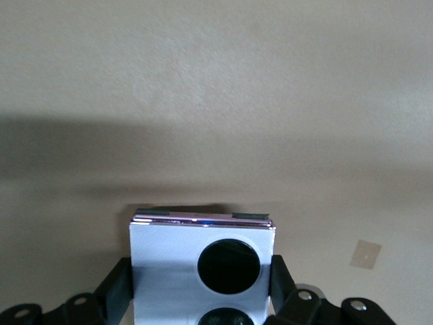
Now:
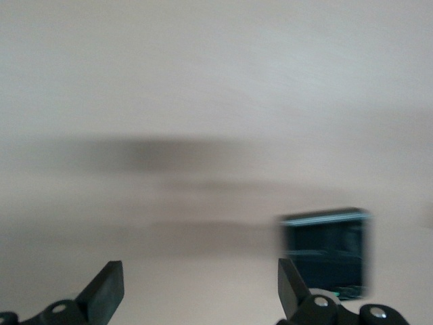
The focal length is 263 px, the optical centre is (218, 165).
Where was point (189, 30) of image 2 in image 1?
out of view
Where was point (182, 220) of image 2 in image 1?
[43, 303]
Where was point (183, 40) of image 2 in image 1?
[38, 12]
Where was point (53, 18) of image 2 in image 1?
out of view
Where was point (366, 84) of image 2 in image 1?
[301, 109]
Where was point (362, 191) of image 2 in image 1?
[293, 236]
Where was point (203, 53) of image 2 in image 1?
[79, 40]
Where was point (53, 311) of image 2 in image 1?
on the gripper
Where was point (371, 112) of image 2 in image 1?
[305, 144]
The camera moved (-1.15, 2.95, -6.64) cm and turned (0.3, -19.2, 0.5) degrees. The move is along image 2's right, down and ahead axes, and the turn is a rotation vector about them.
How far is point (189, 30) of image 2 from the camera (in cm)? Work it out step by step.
Same point in image 1: out of view, so can't triangulate
Estimated depth ≈ 20.7 cm
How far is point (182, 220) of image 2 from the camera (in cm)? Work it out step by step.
Same point in image 1: (43, 303)
Lens distortion: small
Corrected for the turn = (43, 303) rotated by (-0.3, 19.2, -0.5) degrees = (151, 286)
Disparity in y = 286 - 220 = 66 px
Pixels from centre = 286 - 165 = 121 px
Depth = (focal length · move down - pixels from centre · move ahead) / disparity = (263 · 2.95 - 121 · (-6.64)) / 66 = (775.85 - (-803.44)) / 66 = 1579.29 / 66 = 23.9 cm
